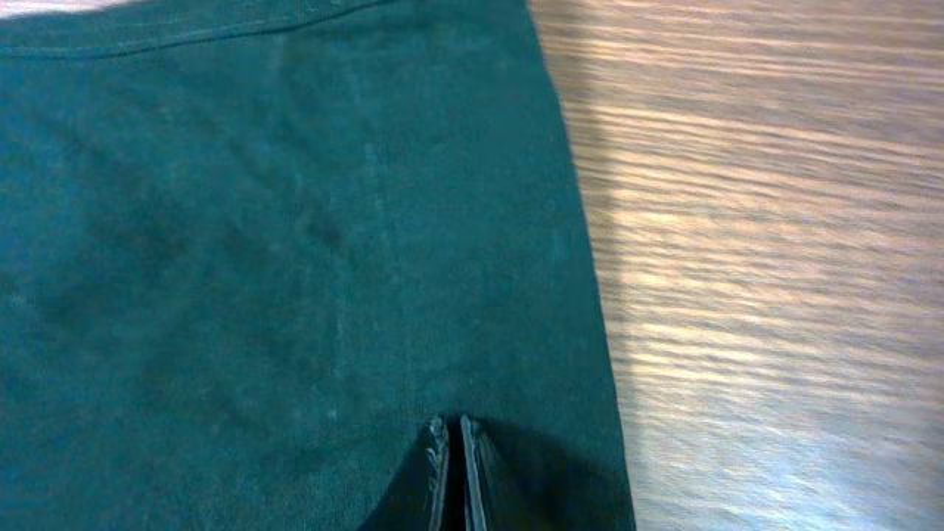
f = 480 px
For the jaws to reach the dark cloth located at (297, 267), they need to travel forty-two millimetres to the left, twenty-two millimetres up and thirty-four millimetres forward.
